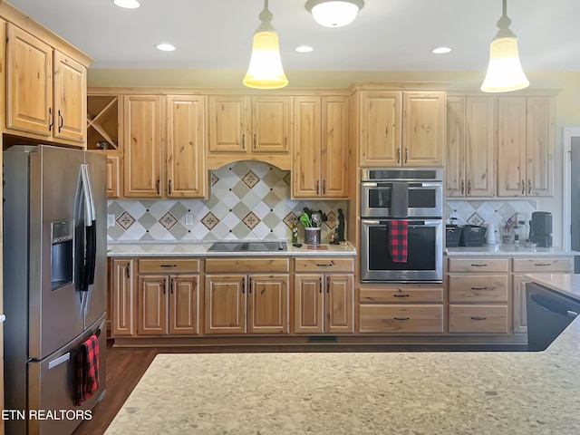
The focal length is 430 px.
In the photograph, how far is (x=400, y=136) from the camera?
3887 millimetres

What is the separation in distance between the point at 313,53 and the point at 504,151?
206 centimetres

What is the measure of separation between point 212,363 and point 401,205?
289 centimetres

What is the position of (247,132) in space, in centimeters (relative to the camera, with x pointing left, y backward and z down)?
(40, -408, -81)

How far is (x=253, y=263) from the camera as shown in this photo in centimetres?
384

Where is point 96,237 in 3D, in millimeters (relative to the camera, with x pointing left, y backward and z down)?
(1167, -2568, 123)

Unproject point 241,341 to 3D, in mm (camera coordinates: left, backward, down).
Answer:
(449, -3943, 1146)

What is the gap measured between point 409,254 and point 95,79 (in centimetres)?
351

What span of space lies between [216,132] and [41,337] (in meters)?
2.49

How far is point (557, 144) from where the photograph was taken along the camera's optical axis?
14.3 feet

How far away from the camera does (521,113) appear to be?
4.11m

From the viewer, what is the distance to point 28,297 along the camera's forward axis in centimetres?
206

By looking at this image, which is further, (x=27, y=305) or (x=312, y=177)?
(x=312, y=177)

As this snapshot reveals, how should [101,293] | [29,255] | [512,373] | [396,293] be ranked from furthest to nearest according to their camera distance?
[396,293] > [101,293] > [29,255] > [512,373]

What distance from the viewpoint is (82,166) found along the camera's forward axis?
2438mm

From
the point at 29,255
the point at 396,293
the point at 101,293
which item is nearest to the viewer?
the point at 29,255

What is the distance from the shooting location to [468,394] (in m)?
1.05

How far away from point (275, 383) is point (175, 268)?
288cm

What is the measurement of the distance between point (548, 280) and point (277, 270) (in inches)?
82.6

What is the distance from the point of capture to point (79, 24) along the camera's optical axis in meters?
3.20

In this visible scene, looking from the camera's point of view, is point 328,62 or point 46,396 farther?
point 328,62

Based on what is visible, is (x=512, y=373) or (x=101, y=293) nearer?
(x=512, y=373)

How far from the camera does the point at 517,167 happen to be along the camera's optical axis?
4117mm
